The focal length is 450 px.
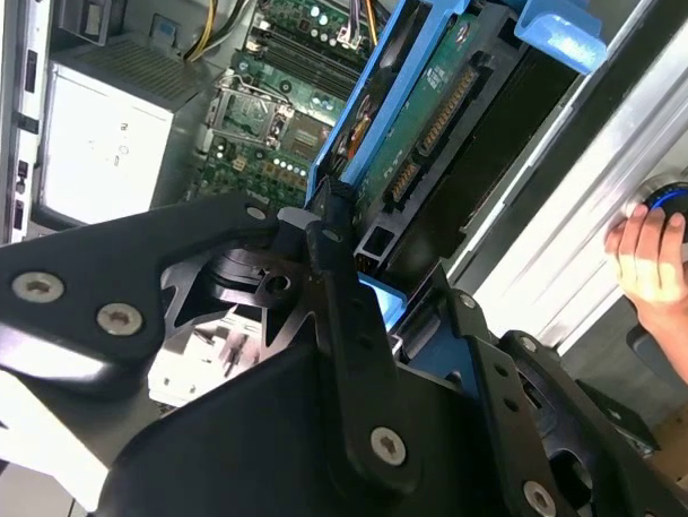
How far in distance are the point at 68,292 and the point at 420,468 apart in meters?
0.06

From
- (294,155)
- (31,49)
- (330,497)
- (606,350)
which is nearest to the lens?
(330,497)

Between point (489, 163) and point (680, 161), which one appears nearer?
point (489, 163)

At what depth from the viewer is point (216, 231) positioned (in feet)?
0.31

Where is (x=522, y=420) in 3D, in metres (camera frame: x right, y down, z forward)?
(0.033, 0.030, 0.083)

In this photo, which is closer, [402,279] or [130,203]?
[402,279]

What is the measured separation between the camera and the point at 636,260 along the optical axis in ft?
1.57

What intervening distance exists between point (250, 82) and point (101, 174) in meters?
0.17

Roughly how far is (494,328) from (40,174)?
536 millimetres

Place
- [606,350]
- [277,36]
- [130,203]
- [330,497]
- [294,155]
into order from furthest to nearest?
[606,350], [294,155], [277,36], [130,203], [330,497]

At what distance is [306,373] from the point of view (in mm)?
79

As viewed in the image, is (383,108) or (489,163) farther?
(383,108)

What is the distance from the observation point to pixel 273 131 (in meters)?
0.44

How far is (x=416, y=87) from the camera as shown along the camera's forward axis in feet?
0.42

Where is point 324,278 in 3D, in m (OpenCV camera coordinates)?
(-0.004, 0.004, 0.095)

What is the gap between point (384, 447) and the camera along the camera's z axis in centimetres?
6.5

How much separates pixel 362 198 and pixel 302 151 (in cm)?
33.4

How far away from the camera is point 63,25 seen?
0.888 feet

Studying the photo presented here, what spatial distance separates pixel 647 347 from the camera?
26.03 inches

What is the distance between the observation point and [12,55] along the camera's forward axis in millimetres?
269

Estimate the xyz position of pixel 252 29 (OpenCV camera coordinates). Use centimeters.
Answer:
(-7.9, -19.7, 38.2)

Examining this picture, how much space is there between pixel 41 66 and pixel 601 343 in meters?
1.91

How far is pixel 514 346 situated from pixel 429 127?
0.200 feet
